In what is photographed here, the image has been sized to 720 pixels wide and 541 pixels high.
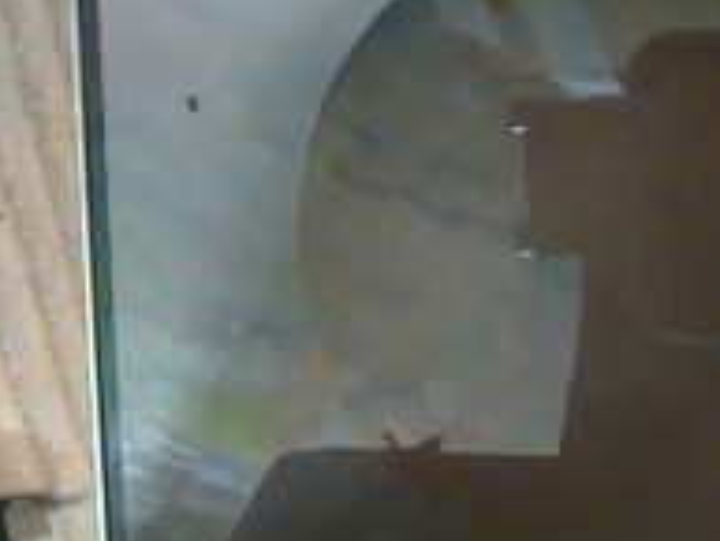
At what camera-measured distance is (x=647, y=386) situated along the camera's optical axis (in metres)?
0.08

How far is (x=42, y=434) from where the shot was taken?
8.73 inches

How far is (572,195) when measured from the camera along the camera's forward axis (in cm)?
8.5

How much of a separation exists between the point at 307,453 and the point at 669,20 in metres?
0.04

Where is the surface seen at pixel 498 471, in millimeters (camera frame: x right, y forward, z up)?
(10, 87, -14)

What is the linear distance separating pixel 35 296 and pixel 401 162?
0.401 feet

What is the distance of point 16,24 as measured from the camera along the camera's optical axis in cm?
16.5

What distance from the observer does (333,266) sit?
8.9cm

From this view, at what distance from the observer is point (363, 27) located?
0.09 metres

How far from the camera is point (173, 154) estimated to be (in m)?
0.09

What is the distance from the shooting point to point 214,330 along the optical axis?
91 millimetres

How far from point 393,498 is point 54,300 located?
0.397ft

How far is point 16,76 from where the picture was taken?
170 mm

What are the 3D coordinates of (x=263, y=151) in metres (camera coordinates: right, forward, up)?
(-0.006, 0.090, 0.008)

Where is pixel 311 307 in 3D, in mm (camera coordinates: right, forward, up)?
(-3, 89, -3)

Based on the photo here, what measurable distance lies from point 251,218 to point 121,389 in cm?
1.6

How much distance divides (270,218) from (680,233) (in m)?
0.03
